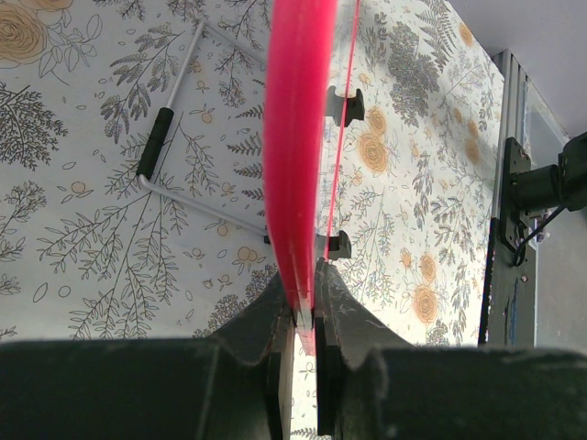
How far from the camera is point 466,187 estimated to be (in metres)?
0.525

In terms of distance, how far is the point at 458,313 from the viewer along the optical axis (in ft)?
1.477

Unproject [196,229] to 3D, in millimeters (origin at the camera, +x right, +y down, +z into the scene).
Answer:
(-68, 7, 284)

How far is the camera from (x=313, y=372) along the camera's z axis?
31.3 centimetres

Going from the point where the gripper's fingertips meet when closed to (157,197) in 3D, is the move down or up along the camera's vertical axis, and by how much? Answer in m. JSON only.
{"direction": "up", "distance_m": 0.036}

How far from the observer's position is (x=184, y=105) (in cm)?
29.9

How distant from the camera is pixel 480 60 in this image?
643mm

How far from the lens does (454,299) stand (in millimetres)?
451

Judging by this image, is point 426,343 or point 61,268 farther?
point 426,343

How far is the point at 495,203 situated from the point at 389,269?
10.85 inches

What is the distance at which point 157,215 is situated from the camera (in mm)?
270

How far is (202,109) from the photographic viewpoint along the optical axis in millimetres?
308

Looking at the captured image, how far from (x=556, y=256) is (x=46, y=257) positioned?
2.403ft

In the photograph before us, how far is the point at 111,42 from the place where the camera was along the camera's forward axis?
0.277 metres

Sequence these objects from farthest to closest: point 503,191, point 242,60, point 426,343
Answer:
point 503,191
point 426,343
point 242,60

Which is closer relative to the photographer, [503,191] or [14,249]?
[14,249]

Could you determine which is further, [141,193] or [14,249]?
[141,193]

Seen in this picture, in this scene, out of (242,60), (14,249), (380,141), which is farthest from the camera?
(380,141)

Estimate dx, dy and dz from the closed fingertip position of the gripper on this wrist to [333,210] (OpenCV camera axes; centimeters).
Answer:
(3.2, -2.9, 21.8)

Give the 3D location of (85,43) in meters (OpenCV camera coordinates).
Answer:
(-0.136, -0.116, 0.266)

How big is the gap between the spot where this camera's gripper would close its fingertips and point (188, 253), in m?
0.149

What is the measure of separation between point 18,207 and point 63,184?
26 millimetres

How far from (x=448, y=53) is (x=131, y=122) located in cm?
49.1

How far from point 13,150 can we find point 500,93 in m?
0.698

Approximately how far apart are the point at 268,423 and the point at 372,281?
12.90 inches

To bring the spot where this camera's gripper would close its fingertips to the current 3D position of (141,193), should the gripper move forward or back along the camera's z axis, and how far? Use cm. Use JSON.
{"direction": "forward", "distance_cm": 11.7}

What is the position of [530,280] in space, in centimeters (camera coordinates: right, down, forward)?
(36.0, 9.1, 57.4)
